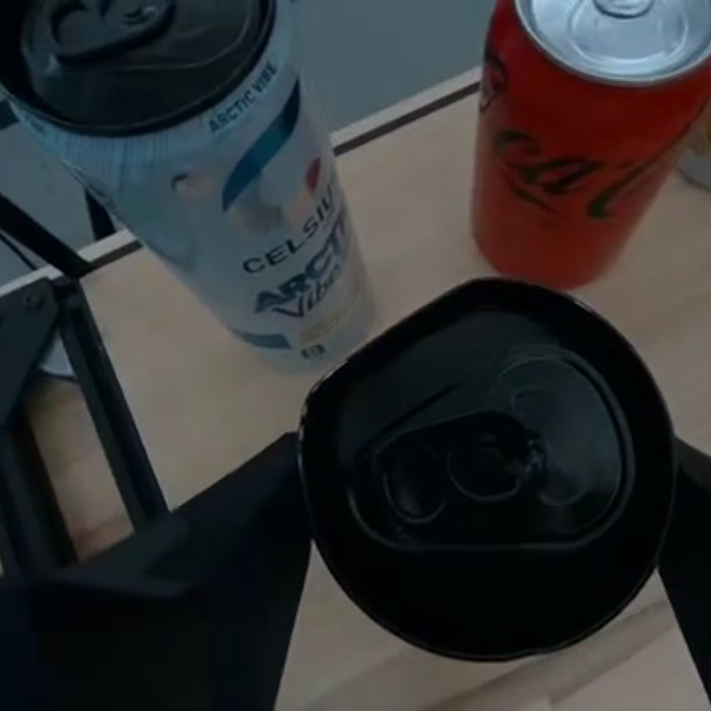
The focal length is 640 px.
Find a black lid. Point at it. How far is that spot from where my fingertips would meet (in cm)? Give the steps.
Where the fingertips would meet: at (496, 472), depth ≈ 11.0 cm
Black lid: at (486, 435), depth ≈ 9.2 cm
Ahead = object depth − fingertip depth = 9.2 − 11.0 = -1.8 cm
Right of the fingertips ≈ -0.3 cm
Down from the fingertips ≈ -0.8 cm
Total distance = √(ahead² + right² + down²) = √((-1.8)² + (-0.3)² + (-0.8)²) = 2.0 cm
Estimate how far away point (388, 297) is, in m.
0.267
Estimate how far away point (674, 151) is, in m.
0.175
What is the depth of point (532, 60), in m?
0.154
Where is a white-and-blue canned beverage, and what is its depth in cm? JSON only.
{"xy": [153, 87], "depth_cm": 11.4}
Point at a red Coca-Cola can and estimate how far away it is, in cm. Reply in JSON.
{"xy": [605, 68], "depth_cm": 15.0}
